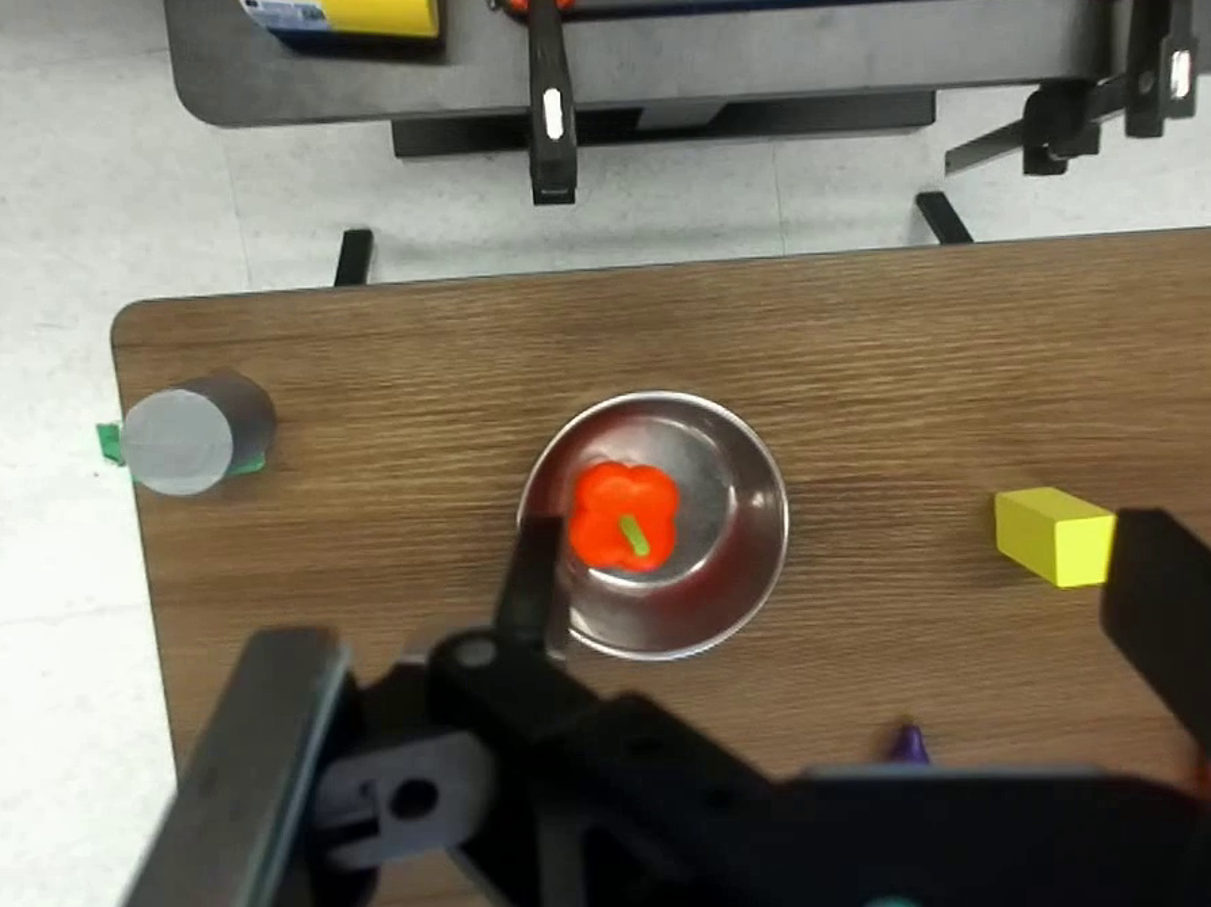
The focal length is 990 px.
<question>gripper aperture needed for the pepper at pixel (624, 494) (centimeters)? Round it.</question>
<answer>About 5 cm</answer>
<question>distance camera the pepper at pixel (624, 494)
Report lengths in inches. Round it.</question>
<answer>About 18 in</answer>
